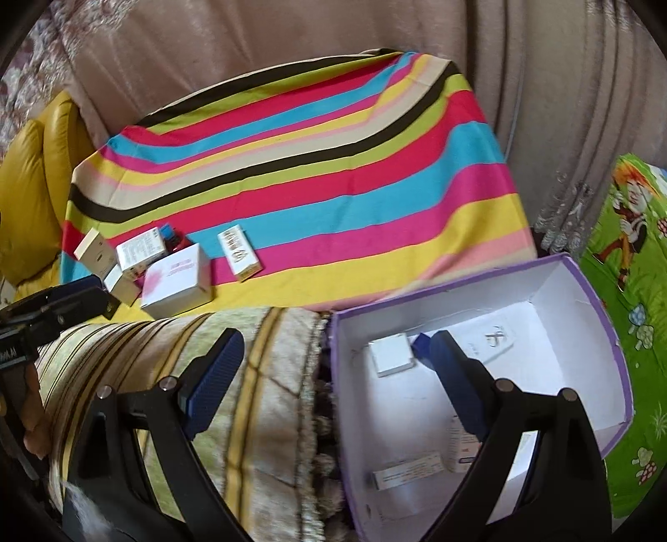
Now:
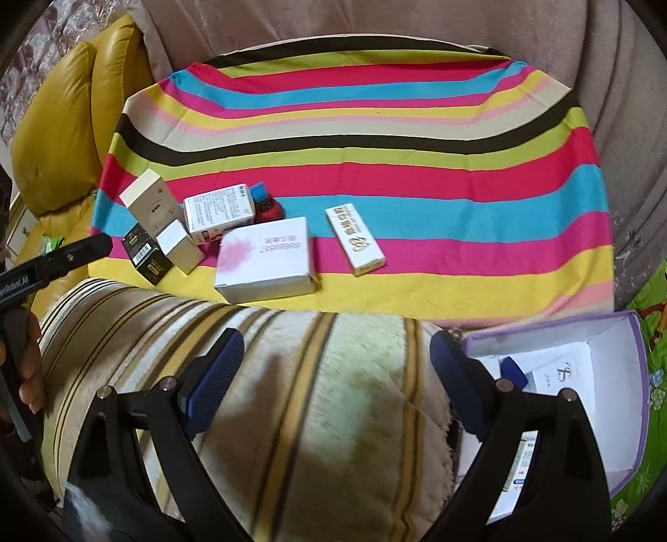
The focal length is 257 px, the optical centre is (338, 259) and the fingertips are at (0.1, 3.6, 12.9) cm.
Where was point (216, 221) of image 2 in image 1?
[138, 259]
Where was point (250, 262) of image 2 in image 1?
[161, 284]
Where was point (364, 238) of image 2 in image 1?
[244, 250]
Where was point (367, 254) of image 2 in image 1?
[244, 262]
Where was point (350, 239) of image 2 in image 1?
[233, 253]
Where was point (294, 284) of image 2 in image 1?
[193, 296]
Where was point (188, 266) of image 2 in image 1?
[130, 299]
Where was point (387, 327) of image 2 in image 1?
[249, 313]
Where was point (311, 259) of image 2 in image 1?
[203, 275]
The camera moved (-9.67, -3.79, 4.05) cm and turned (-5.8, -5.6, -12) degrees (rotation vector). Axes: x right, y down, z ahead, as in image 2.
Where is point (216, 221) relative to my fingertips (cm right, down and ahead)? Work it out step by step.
Same point in image 1: (138, 259)
Lens distortion: too large to triangulate
Depth ≈ 22.4 cm
Right of the camera ≈ -11.6 cm
Down from the camera ≈ -3.6 cm
Offset = (right, down, depth) − fingertips = (-11.6, -3.6, 22.4) − (0.1, 3.6, 12.9) = (-11.7, -7.2, 9.5) cm
Between the fingers? no
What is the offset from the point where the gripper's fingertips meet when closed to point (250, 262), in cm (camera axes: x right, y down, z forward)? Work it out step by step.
Same point in image 1: (161, 284)
Lens distortion: too large to triangulate
Depth ≈ 21.5 cm
Right of the camera ≈ -7.7 cm
Down from the camera ≈ 0.3 cm
Offset = (right, down, depth) − fingertips = (-7.7, 0.3, 21.5) − (0.1, 3.6, 12.9) = (-7.8, -3.3, 8.6) cm
Between the fingers? no
